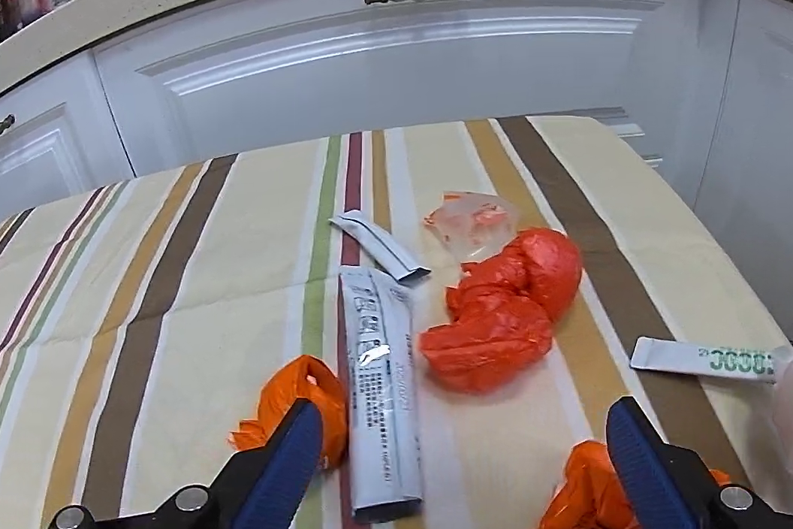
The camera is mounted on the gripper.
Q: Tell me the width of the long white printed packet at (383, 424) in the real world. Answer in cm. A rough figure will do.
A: approx. 3 cm
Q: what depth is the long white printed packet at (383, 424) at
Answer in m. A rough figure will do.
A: approx. 0.17 m
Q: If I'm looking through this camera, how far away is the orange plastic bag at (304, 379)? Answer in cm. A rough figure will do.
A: approx. 17 cm
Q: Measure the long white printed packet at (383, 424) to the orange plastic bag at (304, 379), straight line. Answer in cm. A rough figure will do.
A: approx. 4 cm
